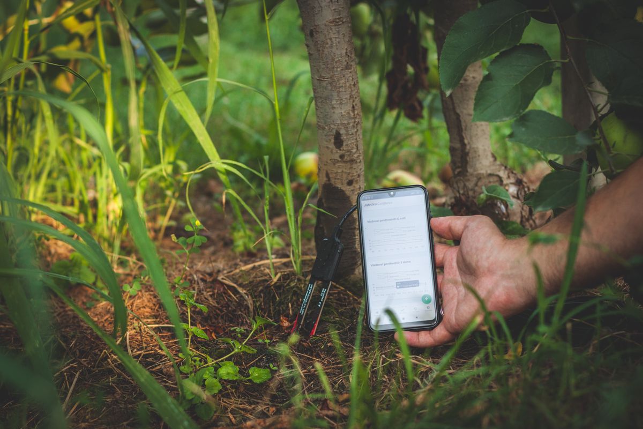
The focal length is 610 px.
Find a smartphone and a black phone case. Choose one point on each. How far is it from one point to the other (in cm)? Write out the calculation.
Smartphone: at (398, 258), depth ≈ 66.7 cm
Black phone case: at (433, 263), depth ≈ 66.3 cm
Offset in the image plane ≈ 3.7 cm
Depth offset = 66.7 - 66.3 = 0.4 cm
Straight-line distance = √(offset in the image plane² + depth offset²) = √(3.7² + 0.4²) = 3.7 cm
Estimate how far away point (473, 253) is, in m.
0.63
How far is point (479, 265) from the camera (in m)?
0.62
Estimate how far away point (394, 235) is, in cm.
67.1
